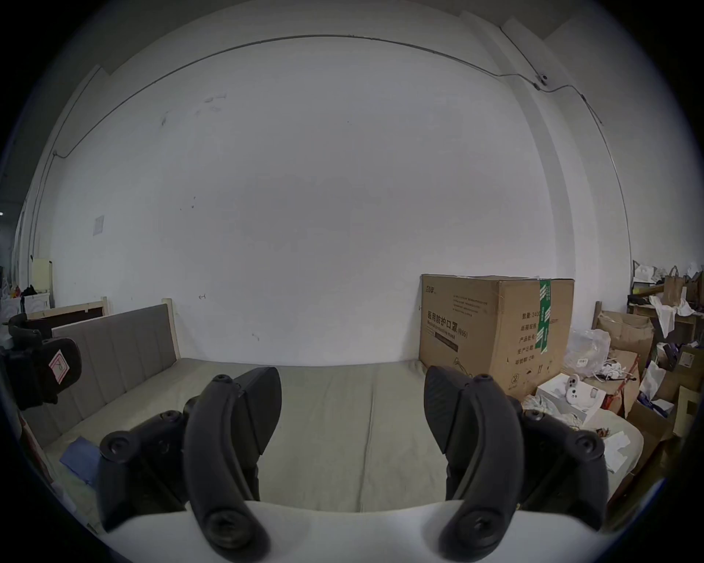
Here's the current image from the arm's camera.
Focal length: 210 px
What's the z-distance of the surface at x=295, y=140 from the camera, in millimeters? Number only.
1010
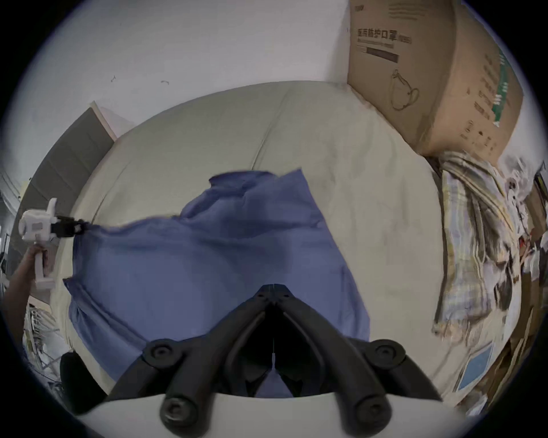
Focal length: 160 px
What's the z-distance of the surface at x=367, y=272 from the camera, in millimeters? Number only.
172
